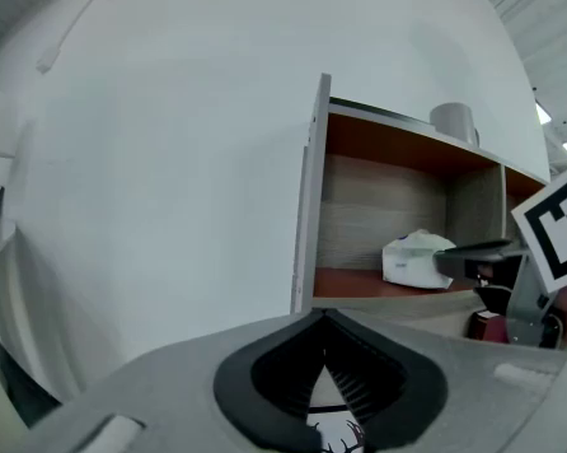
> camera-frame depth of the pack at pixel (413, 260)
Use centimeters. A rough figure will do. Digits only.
21
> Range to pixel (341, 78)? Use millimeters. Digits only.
314
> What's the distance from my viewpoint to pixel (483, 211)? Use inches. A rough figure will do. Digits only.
9
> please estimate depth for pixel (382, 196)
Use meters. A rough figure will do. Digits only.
0.32
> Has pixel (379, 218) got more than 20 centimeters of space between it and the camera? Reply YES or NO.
YES
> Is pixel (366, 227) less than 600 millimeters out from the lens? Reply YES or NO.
YES
